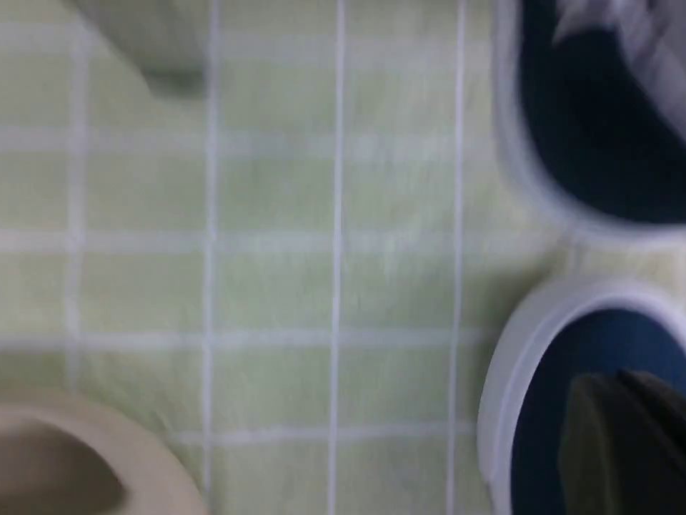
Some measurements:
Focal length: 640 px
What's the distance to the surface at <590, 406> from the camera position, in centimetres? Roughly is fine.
10cm.
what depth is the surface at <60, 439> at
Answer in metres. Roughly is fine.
0.22m.
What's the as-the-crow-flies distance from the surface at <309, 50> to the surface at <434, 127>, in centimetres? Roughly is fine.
6cm.
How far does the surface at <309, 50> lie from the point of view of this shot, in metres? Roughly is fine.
0.24m.
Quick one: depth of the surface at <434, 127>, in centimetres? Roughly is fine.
25cm.
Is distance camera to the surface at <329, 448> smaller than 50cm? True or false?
True.
